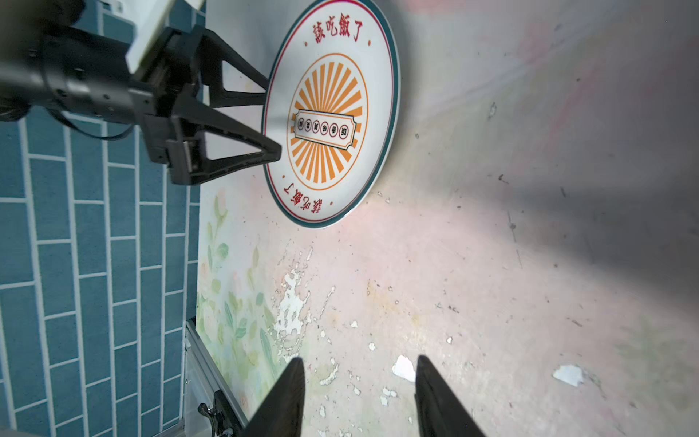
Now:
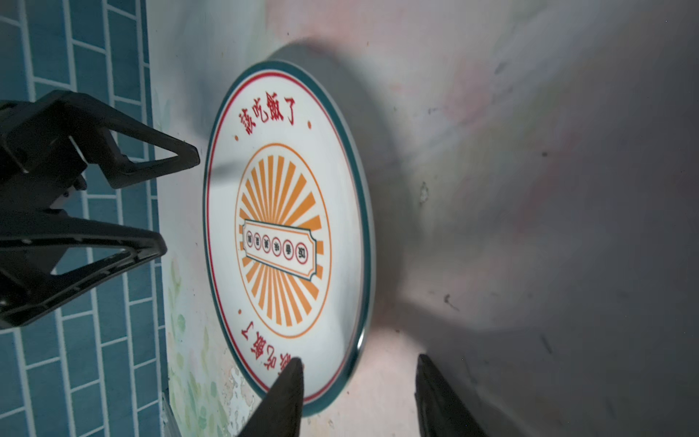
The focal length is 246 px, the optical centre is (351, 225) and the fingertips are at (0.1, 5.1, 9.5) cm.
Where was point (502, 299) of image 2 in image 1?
[540, 171]
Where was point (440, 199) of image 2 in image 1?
[505, 112]
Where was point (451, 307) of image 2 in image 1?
[502, 182]
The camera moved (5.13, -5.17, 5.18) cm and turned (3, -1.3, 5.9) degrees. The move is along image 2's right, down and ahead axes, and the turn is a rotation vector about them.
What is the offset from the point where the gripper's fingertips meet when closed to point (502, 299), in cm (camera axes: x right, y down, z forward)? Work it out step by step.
Match in image 1: (540, 171)
Lens distortion: small, but non-square pixels can throw off triangulation
Depth by eye ≈ 7.6 cm
Right of the camera ≈ 4.7 cm
Down from the camera ≈ 2.1 cm
From the fingertips = (right, down, depth) - fingertips = (4.7, 2.1, 7.6) - (0.1, 5.1, 9.5) = (4.6, -3.0, -1.9) cm
Would the fingertips close on that exact spot? no
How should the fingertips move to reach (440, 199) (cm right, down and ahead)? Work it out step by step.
Match in image 1: (505, 112)
Lens distortion: small, but non-square pixels can throw off triangulation
Depth by eye ≈ 8.7 cm
Right of the camera = (x - centre x) * depth / focal length = (440 - 351) * 8.7 / 246 = 3.1 cm
Down from the camera = (y - centre y) * depth / focal length = (199 - 225) * 8.7 / 246 = -0.9 cm
From the fingertips = (right, down, depth) - fingertips = (3.1, -0.9, 8.7) - (0.1, 5.1, 9.5) = (3.0, -6.0, -0.8) cm
Would the fingertips close on that exact spot? no
